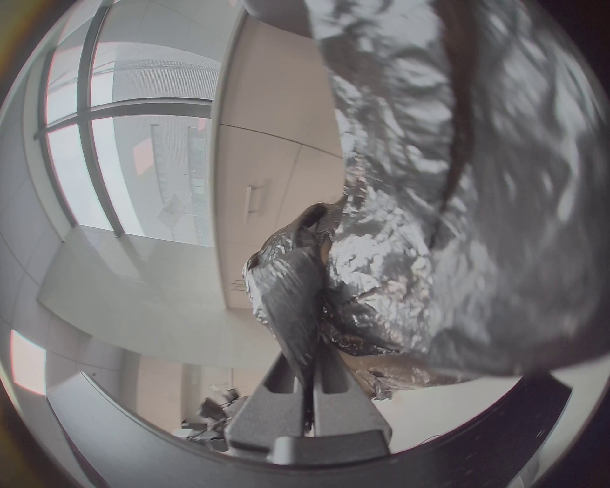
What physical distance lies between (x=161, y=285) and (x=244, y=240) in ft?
3.138

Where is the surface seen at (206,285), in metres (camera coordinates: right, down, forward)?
(-0.800, 0.332, 1.191)

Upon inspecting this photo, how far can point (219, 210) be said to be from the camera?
527 mm

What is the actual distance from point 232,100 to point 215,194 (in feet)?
0.932

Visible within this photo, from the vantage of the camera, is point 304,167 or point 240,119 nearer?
point 240,119

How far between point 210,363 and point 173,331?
33.7 centimetres

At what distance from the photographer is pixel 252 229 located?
0.618 m

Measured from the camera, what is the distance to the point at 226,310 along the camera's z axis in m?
1.139

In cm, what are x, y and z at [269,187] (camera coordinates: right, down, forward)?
(-11.2, -17.7, 49.1)

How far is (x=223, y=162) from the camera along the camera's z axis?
0.406 meters

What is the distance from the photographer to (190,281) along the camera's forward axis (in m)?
1.132

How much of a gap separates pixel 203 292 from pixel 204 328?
284mm

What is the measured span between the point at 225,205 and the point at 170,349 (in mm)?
1055

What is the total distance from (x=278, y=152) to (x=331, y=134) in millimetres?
150

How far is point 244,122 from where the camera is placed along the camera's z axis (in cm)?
33.6

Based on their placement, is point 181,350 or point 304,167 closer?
point 304,167

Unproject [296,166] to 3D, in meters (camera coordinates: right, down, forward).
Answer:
(-0.025, -0.225, 0.448)

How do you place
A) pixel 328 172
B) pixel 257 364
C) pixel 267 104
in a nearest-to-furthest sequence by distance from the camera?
1. pixel 267 104
2. pixel 328 172
3. pixel 257 364

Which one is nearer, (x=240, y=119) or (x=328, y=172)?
(x=240, y=119)

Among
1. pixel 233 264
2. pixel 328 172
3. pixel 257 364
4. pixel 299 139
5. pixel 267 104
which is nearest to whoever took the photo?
pixel 267 104

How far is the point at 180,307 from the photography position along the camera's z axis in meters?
0.973

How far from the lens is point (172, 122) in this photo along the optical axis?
1.637ft

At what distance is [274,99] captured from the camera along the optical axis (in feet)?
0.999
